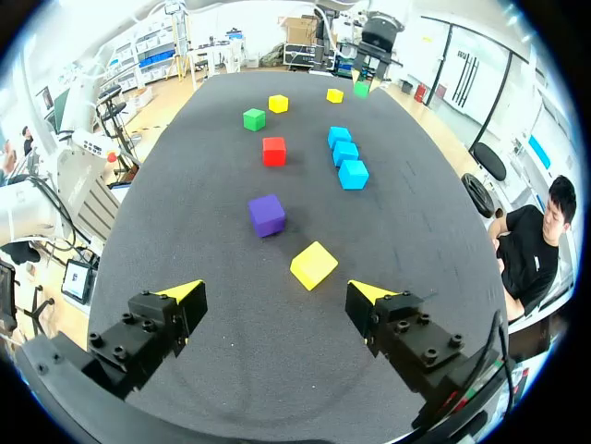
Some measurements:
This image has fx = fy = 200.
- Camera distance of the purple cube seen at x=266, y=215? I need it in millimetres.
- 191 mm
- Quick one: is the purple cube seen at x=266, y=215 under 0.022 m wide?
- Nope
